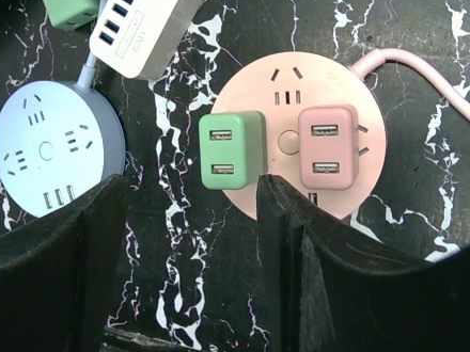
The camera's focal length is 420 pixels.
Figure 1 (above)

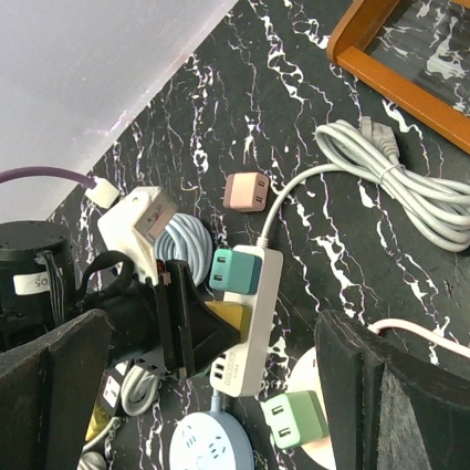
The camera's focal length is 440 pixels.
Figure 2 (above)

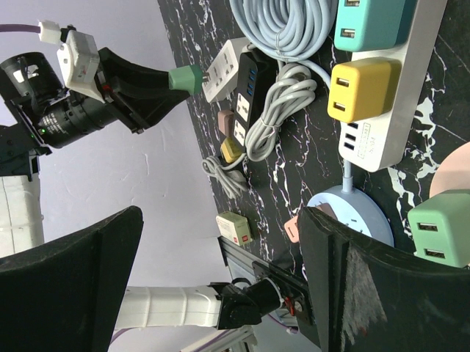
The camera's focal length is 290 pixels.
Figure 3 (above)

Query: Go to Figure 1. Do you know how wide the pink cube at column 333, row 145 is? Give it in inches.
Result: 1.0
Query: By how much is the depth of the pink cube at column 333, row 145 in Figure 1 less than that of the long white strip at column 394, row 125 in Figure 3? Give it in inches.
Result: 1.5
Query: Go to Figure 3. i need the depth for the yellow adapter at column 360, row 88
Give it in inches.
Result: 7.8
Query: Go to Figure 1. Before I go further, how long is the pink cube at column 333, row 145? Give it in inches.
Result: 1.5
